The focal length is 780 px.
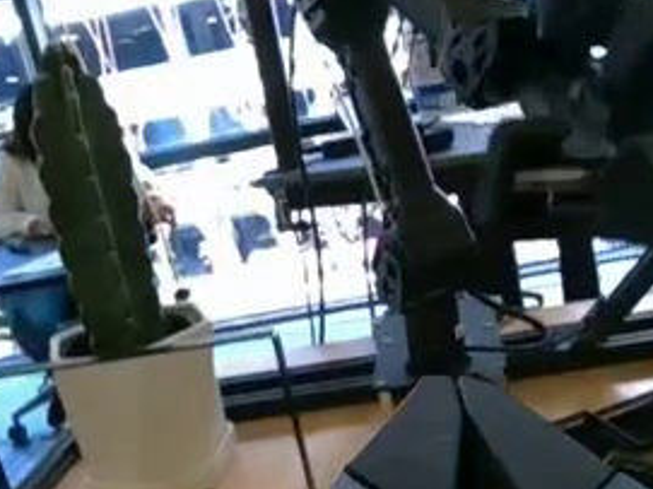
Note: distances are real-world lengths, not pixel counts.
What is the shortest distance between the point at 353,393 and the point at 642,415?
27.2 centimetres

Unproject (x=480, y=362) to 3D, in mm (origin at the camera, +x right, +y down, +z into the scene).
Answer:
(146, 111, 723)

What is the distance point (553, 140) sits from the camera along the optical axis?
0.399 m

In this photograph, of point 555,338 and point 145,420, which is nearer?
point 145,420

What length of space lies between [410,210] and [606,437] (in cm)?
25.0

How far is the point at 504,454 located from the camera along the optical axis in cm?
7.7

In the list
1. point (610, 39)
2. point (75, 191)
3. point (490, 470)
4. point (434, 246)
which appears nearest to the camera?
point (490, 470)

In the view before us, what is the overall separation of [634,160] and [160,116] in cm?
304.5

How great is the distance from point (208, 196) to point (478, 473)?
10.776 feet

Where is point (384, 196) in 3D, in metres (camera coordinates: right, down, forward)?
(0.054, -0.044, 0.718)

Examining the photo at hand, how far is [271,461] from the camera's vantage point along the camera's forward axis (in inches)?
26.70

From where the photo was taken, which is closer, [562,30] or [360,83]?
[562,30]

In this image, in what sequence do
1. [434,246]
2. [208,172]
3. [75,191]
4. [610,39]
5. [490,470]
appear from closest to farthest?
[490,470] < [610,39] < [75,191] < [434,246] < [208,172]

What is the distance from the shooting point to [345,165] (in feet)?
4.172

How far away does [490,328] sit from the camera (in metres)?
0.745

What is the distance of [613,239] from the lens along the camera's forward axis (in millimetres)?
413

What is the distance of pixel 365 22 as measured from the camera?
711mm

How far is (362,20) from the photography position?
71.0 cm

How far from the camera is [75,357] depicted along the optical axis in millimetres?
650

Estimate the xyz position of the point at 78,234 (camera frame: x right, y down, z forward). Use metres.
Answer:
(-0.189, -0.007, 0.612)

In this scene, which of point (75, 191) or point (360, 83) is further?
point (360, 83)

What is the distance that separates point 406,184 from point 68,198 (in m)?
0.280

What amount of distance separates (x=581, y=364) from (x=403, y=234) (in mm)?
212
